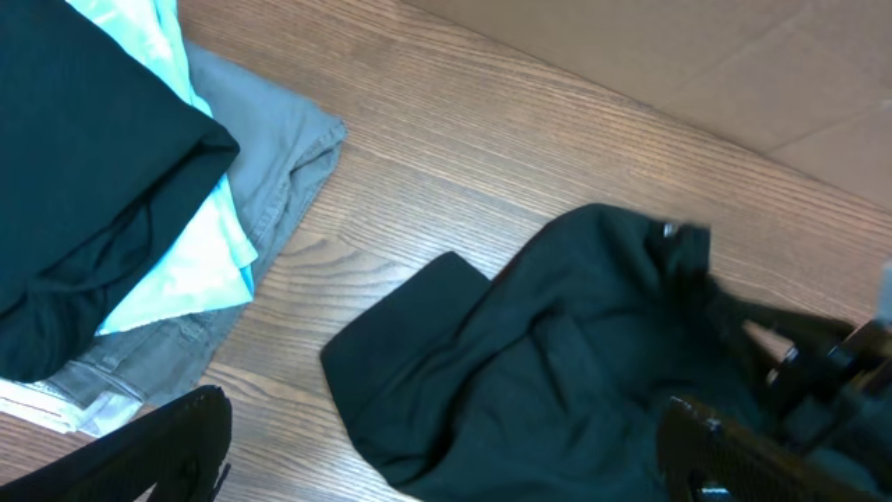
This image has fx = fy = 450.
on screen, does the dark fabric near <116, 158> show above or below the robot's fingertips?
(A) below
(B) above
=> B
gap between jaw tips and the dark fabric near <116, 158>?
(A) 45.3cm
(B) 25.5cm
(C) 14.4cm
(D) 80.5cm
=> B
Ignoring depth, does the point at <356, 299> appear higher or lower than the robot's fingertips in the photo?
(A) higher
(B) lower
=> A
